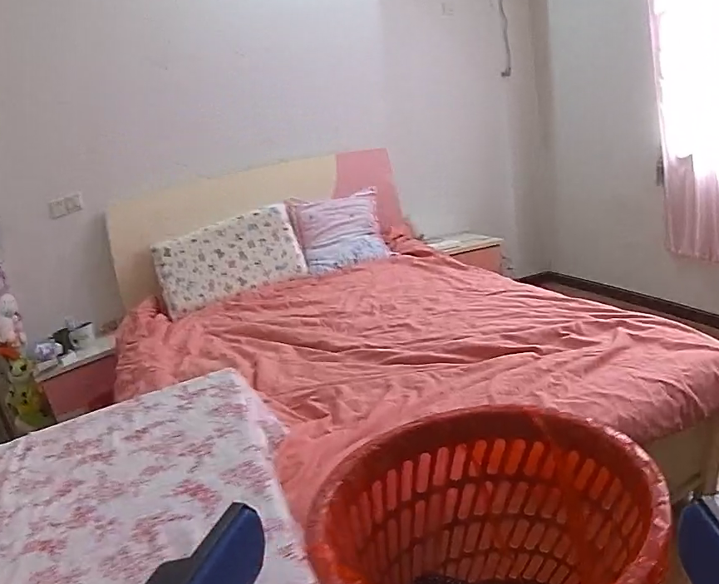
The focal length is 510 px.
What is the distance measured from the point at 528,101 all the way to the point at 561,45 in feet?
1.48

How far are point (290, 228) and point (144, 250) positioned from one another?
2.345 ft

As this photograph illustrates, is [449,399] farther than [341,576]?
Yes

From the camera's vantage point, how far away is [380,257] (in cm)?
245.0

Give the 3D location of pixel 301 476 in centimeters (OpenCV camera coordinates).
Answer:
(-10.5, 30.0, 81.0)

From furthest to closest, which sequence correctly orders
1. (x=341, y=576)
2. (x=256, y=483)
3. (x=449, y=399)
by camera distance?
(x=449, y=399)
(x=256, y=483)
(x=341, y=576)

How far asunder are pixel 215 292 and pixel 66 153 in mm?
1088

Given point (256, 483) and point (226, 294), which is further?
point (226, 294)

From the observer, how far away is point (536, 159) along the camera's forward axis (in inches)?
124.57

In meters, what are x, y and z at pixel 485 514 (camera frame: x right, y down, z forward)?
(0.127, 0.233, 0.488)

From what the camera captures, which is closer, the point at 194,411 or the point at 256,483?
the point at 256,483

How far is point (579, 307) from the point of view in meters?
1.43

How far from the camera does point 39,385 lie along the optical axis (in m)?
1.91

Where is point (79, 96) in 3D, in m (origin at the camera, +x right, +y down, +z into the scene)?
(-1.422, -0.991, 2.126)

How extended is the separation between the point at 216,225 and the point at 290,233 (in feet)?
1.16

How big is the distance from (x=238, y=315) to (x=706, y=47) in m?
2.47

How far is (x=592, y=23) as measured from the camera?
2.54 m

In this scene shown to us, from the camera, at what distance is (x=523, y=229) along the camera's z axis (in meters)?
3.23

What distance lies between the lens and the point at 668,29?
6.658 ft

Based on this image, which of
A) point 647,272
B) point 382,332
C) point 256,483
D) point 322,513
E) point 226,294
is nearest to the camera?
point 322,513

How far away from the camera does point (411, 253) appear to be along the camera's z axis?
7.925 feet

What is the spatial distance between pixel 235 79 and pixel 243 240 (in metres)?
0.86

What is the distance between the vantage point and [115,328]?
232.0 centimetres
